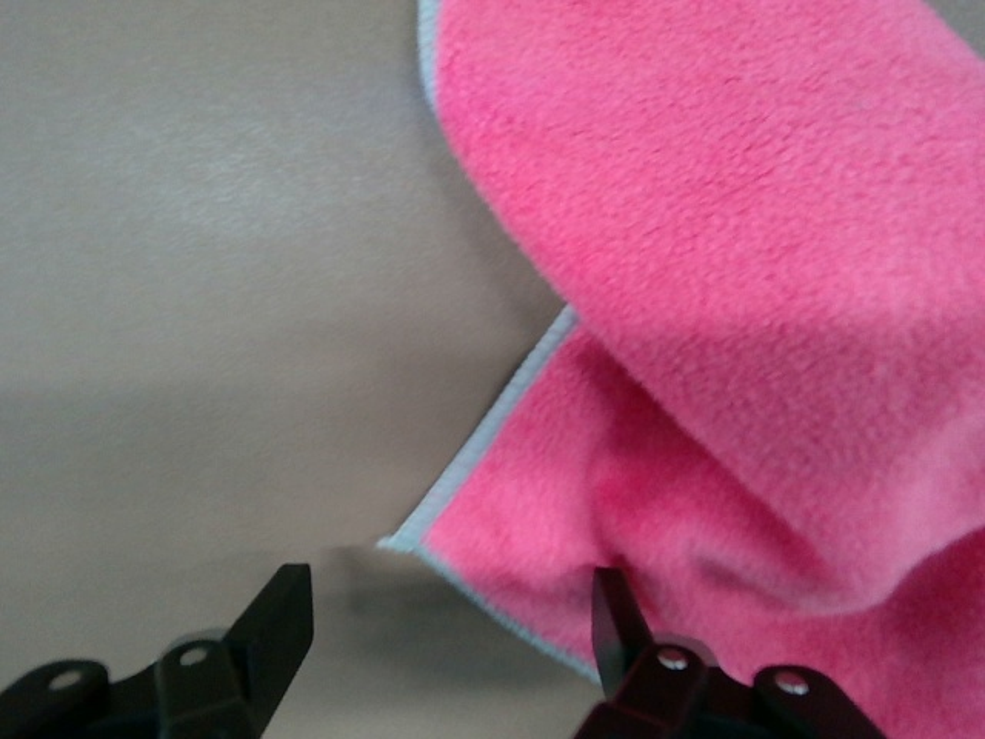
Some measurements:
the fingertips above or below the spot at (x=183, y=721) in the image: above
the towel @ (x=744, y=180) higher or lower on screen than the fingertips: higher
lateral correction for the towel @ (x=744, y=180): right
